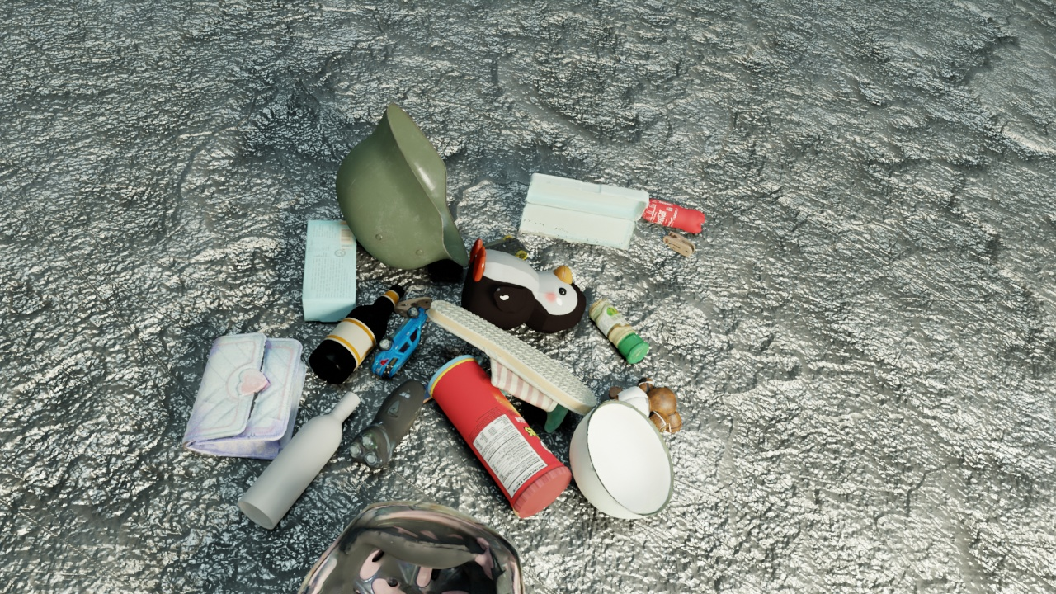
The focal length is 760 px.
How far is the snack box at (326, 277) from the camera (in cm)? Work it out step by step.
Endpoints: (330, 220), (328, 322)
Physical span ≈ 15.6 cm
Span in pixels = √((330 - 328)² + (322 - 220)²) = 102 px
Depth = focal length · physical span / span in pixels = 760 · 15.6 / 102 = 116.2 cm
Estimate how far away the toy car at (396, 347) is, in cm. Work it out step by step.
Endpoints: (425, 309), (374, 374)
Physical span ≈ 11.8 cm
Span in pixels = √((425 - 374)² + (374 - 309)²) = 83 px
Depth = focal length · physical span / span in pixels = 760 · 11.8 / 83 = 108.0 cm
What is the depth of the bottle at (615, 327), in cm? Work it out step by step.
Endpoints: (593, 302), (642, 359)
Physical span ≈ 11.6 cm
Span in pixels = √((642 - 593)² + (359 - 302)²) = 75 px
Depth = focal length · physical span / span in pixels = 760 · 11.6 / 75 = 117.5 cm
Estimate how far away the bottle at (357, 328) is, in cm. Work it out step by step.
Endpoints: (400, 286), (319, 377)
Physical span ≈ 17.6 cm
Span in pixels = √((400 - 319)² + (377 - 286)²) = 122 px
Depth = focal length · physical span / span in pixels = 760 · 17.6 / 122 = 109.6 cm
